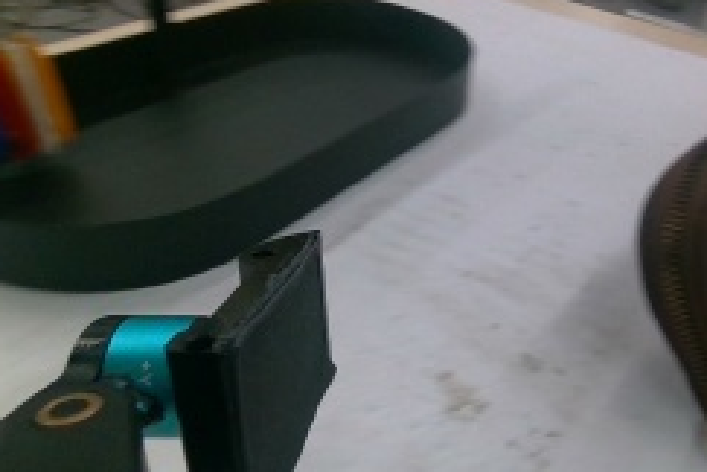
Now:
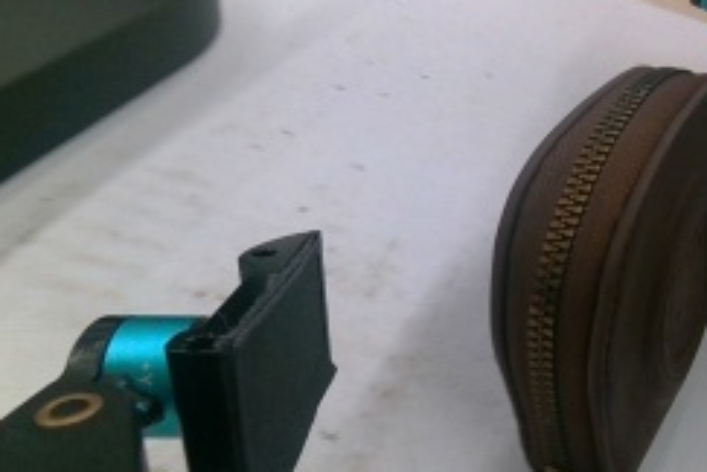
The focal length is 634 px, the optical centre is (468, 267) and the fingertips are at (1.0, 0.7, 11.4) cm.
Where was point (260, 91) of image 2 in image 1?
[499, 148]
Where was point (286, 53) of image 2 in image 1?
[517, 122]
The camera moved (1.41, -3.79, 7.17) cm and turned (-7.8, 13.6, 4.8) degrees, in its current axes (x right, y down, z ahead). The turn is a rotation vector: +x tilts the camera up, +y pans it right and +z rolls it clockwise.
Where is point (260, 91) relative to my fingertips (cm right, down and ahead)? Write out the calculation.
Same point in image 1: (499, 148)
Lens distortion: small
Without the rotation = (499, 148) rotated by (7.8, -13.6, -4.8) degrees = (331, 56)
Disparity in x = 331 − 260 = 71 px
Pixels from centre = 331 − 468 = -137 px
Depth = (focal length × move right − pixels from centre × move ahead) ÷ disparity = (634 × 1.41 − (-137) × 7.17) ÷ 71 = (893.94 − (-982.29)) ÷ 71 = 1876.23 ÷ 71 = 26.4 cm
Right of the camera = (x − centre x) × depth ÷ focal length = (260 − 468) × 26.4 ÷ 634 = -8.7 cm
Down from the camera = (y − centre y) × depth ÷ focal length = (91 − 267) × 26.4 ÷ 634 = -7.3 cm
From the fingertips = (right, down, depth) − fingertips = (-8.7, -7.3, 26.4) − (1.0, 0.7, 11.4) = (-9.7, -8.0, 15.0) cm
If I closed now, would that point be between the fingertips? no
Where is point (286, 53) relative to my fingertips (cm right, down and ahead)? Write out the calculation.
Same point in image 1: (517, 122)
Lens distortion: small
Without the rotation = (517, 122) rotated by (7.8, -13.6, -4.8) degrees = (347, 28)
Disparity in x = 347 − 286 = 61 px
Pixels from centre = 347 − 468 = -121 px
Depth = (focal length × move right − pixels from centre × move ahead) ÷ disparity = (634 × 1.41 − (-121) × 7.17) ÷ 61 = (893.94 − (-867.57)) ÷ 61 = 1761.51 ÷ 61 = 28.9 cm
Right of the camera = (x − centre x) × depth ÷ focal length = (286 − 468) × 28.9 ÷ 634 = -8.3 cm
Down from the camera = (y − centre y) × depth ÷ focal length = (53 − 267) × 28.9 ÷ 634 = -9.8 cm
From the fingertips = (right, down, depth) − fingertips = (-8.3, -9.8, 28.9) − (1.0, 0.7, 11.4) = (-9.3, -10.5, 17.5) cm
If I closed now, would that point be between the fingertips? no
